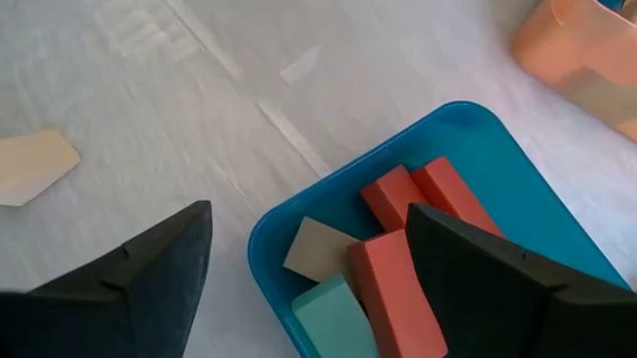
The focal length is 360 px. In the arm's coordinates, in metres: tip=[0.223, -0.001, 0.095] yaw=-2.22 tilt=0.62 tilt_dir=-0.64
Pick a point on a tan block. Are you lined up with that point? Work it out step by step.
Tan block: pixel (7, 166)
Where the gripper would land if lowered vertically: (300, 233)
Offset right in the picture ≈ -0.155 m
Offset up in the picture ≈ 0.033 m
Picture right, in the arm's axes = (cos(yaw), sin(yaw)) = (cos(-2.22), sin(-2.22)) = (-0.605, -0.797)
Picture up, in the arm's axes = (-sin(yaw), cos(yaw)) = (0.797, -0.605)
Move = offset right × picture right + offset up × picture up = -0.155 × (-0.605, -0.797) + 0.033 × (0.797, -0.605) = (0.120, 0.104) m
New position = tip + move = (0.223, -0.001) + (0.120, 0.104) = (0.343, 0.103) m
Length of the move = √(0.120² + 0.104²) = 0.159 m
Lined up (within 0.02 m)? 0.159 ≥ 0.02, so no
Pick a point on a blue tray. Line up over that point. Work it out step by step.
Blue tray: pixel (503, 152)
Where the gripper would land if lowered vertically: (300, 233)
Offset right in the picture ≈ 0.092 m
Offset up in the picture ≈ 0.035 m
Picture right, in the arm's axes = (cos(yaw), sin(yaw)) = (cos(-2.22), sin(-2.22)) = (-0.605, -0.797)
Picture up, in the arm's axes = (-sin(yaw), cos(yaw)) = (0.797, -0.605)
Move = offset right × picture right + offset up × picture up = 0.092 × (-0.605, -0.797) + 0.035 × (0.797, -0.605) = (-0.028, -0.094) m
New position = tip + move = (0.223, -0.001) + (-0.028, -0.094) = (0.195, -0.095) m
Length of the move = √((-0.028)² + (-0.094)²) = 0.098 m
Already lined up (within 0.02 m)? 0.098 ≥ 0.02, so no
